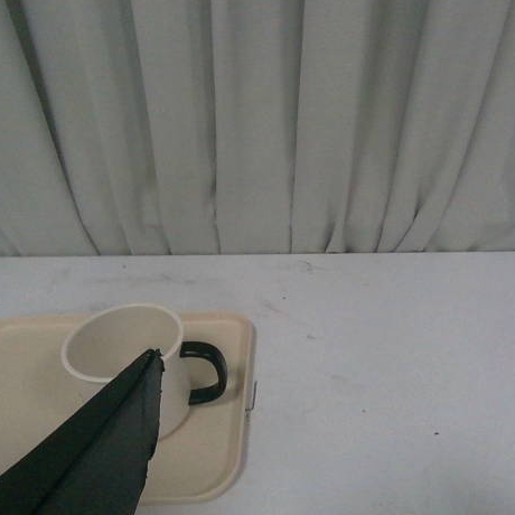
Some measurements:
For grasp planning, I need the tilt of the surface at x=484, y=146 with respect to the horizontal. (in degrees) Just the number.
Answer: 85
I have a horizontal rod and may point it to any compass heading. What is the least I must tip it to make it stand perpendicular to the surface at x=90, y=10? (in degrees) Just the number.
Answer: 4
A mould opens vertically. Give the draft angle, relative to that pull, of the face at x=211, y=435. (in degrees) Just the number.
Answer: 89
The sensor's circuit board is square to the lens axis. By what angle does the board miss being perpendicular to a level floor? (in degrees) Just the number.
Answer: 32
